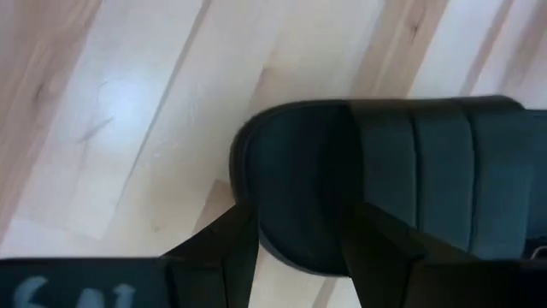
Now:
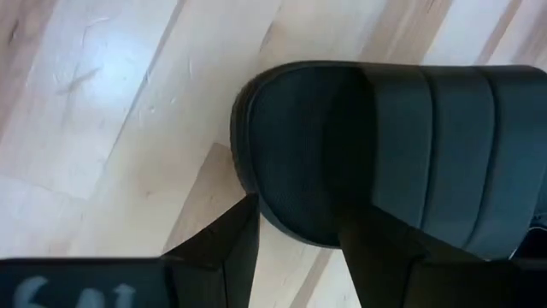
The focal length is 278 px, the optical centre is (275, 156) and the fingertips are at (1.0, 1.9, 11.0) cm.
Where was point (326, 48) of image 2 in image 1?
[317, 86]
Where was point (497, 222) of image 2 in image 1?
[491, 245]
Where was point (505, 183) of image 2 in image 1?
[494, 207]
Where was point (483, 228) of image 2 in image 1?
[477, 251]
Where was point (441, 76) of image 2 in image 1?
[420, 109]
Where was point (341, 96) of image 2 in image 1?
[330, 131]
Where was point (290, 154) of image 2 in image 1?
[285, 188]
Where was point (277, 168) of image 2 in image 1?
[273, 202]
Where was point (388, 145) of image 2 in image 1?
[375, 176]
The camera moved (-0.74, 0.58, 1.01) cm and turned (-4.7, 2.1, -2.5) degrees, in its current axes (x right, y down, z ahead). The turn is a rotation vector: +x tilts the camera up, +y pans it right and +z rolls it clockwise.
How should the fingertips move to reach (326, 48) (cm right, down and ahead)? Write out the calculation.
Match in image 1: (317, 86)
Lens distortion: small
Without the rotation = (317, 86) rotated by (4.7, -2.1, 2.5) degrees = (311, 63)
Disparity in x = 311 - 326 = -15 px
Pixels from centre = 311 - 275 = 36 px
Depth = (focal length · move right - pixels from centre · move ahead) / disparity = (278 · (-0.74) - 36 · 1.01) / (-15) = (-205.72 - 36.36) / (-15) = -242.08 / (-15) = 16.1 cm
Right of the camera = (x - centre x) · depth / focal length = (326 - 275) · 16.1 / 278 = 3.0 cm
Down from the camera = (y - centre y) · depth / focal length = (48 - 156) · 16.1 / 278 = -6.3 cm
Offset = (right, down, depth) - fingertips = (3.0, -6.3, 16.1) - (1.0, 1.9, 11.0) = (2.0, -8.2, 5.1) cm
Between the fingers? no
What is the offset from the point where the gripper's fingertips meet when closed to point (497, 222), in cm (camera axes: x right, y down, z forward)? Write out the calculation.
Match in image 1: (491, 245)
Lens distortion: small
Without the rotation = (491, 245) rotated by (4.7, -2.1, 2.5) degrees = (467, 227)
Disparity in x = 467 - 497 = -30 px
Pixels from centre = 467 - 275 = 192 px
Depth = (focal length · move right - pixels from centre · move ahead) / disparity = (278 · (-0.74) - 192 · 1.01) / (-30) = (-205.72 - 193.92) / (-30) = -399.64 / (-30) = 13.3 cm
Right of the camera ≈ 10.8 cm
Down from the camera ≈ 3.2 cm
Offset = (right, down, depth) - fingertips = (10.8, 3.2, 13.3) - (1.0, 1.9, 11.0) = (9.8, 1.3, 2.3) cm
Between the fingers? no
